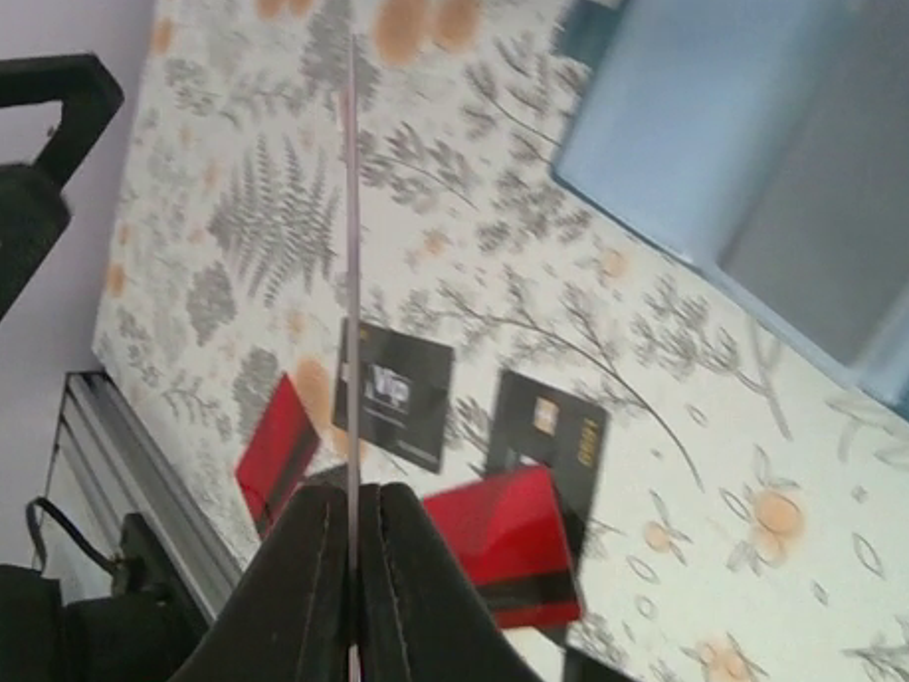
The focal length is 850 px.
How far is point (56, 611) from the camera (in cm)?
48.4
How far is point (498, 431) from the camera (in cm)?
32.8
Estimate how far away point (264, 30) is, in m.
0.529
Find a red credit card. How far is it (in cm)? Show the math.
Pixel: (500, 524)
Endpoints: (485, 481), (526, 625)
Span in pixels = √((526 - 485)² + (625 - 481)²) = 150 px
True span ≈ 5.2 cm
Depth = focal length × true span / span in pixels = 850 × 5.2 / 150 = 29.5 cm
